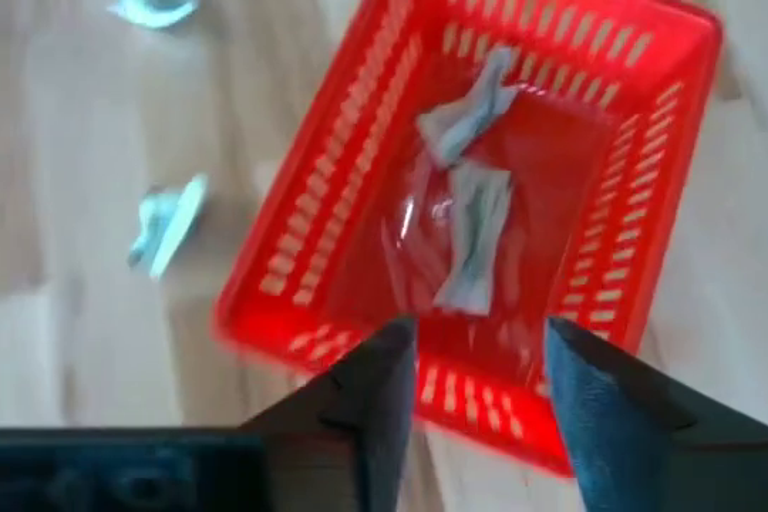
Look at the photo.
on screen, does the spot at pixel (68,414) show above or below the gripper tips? below
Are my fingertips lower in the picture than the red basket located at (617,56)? yes
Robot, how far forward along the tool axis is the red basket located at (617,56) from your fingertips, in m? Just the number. 0.094
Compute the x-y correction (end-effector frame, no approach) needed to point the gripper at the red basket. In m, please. right by 0.055 / up by 0.069
